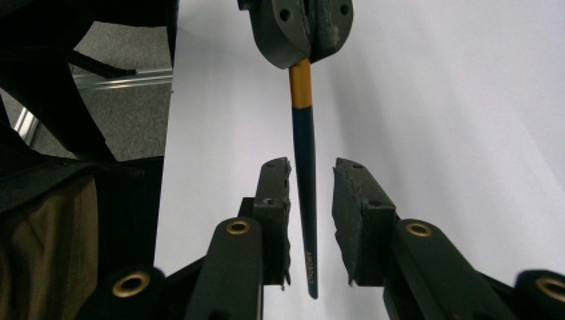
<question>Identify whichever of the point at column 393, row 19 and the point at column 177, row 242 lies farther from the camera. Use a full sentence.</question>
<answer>As for the point at column 393, row 19 and the point at column 177, row 242, the farther away is the point at column 393, row 19.</answer>
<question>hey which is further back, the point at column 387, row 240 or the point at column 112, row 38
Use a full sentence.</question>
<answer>As for the point at column 387, row 240 and the point at column 112, row 38, the farther away is the point at column 112, row 38.</answer>
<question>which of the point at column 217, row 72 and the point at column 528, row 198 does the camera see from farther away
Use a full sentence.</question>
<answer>Of the point at column 217, row 72 and the point at column 528, row 198, the more remote from the camera is the point at column 217, row 72.</answer>
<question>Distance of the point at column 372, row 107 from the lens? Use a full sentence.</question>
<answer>The distance between the lens and the point at column 372, row 107 is 0.244 metres.</answer>
